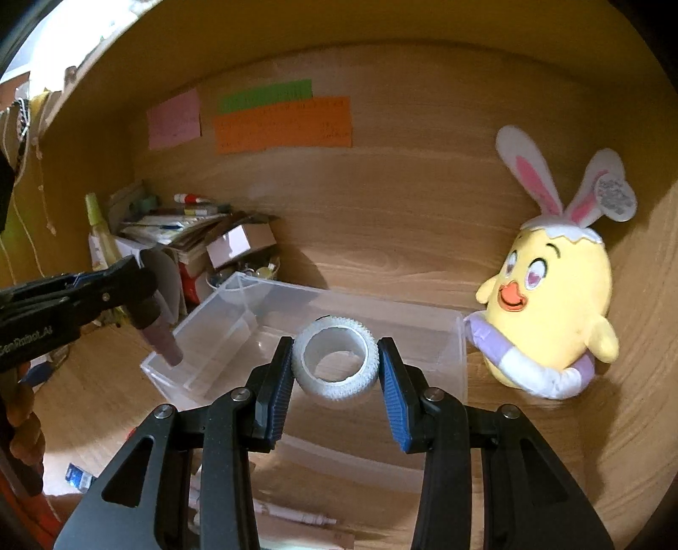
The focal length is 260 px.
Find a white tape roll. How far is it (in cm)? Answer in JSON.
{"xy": [328, 335], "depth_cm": 11.9}
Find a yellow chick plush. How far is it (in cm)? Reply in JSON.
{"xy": [542, 329], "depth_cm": 16.7}
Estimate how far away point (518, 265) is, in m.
0.206
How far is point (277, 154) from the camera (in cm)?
31.6
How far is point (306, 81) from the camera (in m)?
0.251
